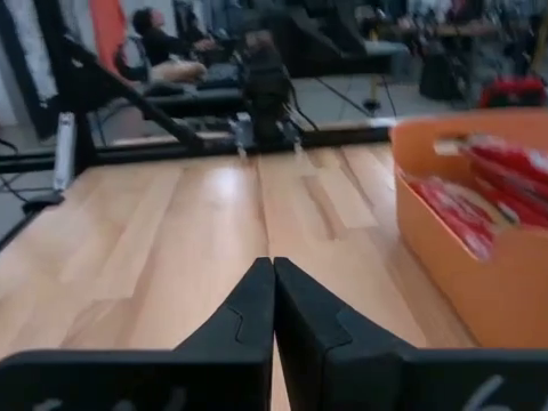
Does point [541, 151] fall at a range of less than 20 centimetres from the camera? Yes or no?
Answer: no
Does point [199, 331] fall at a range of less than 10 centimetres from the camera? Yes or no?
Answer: yes
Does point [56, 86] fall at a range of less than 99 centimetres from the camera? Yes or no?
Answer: yes
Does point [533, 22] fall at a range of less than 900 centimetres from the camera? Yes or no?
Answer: yes
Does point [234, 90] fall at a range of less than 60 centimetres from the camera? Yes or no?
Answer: no
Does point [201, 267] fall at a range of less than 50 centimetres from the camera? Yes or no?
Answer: yes
